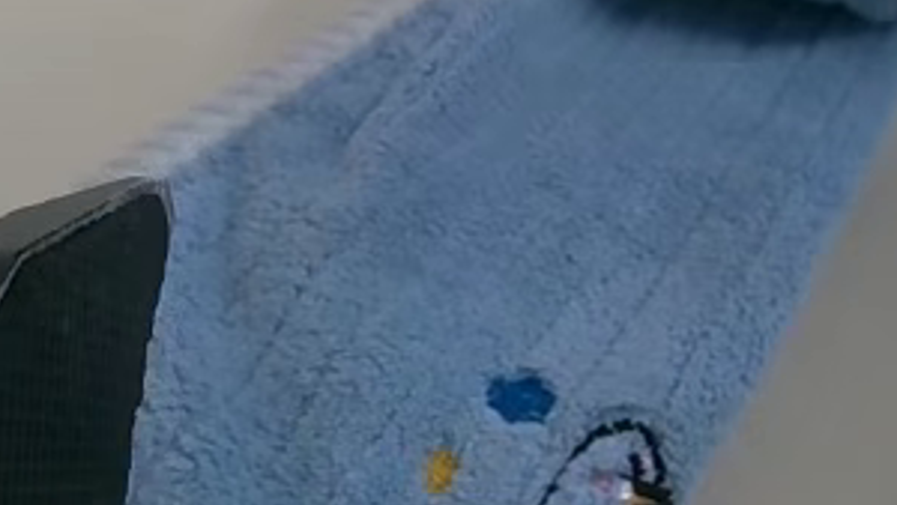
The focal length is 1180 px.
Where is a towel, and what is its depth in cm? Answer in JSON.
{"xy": [497, 246], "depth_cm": 20.8}
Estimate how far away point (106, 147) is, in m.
0.232
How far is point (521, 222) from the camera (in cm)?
21.3
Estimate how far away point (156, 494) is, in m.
0.160
